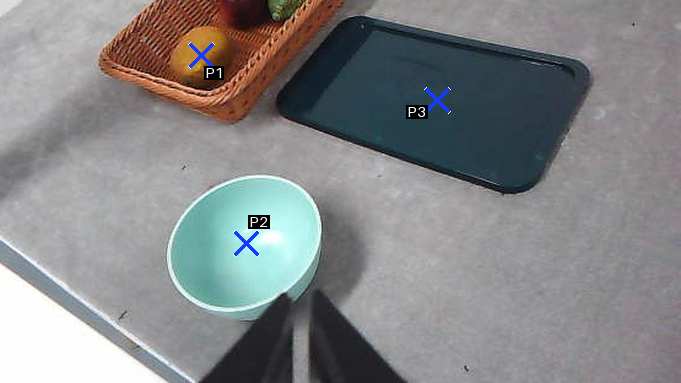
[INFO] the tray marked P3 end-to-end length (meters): 0.27
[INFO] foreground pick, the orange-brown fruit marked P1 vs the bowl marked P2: bowl
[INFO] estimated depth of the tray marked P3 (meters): 0.53
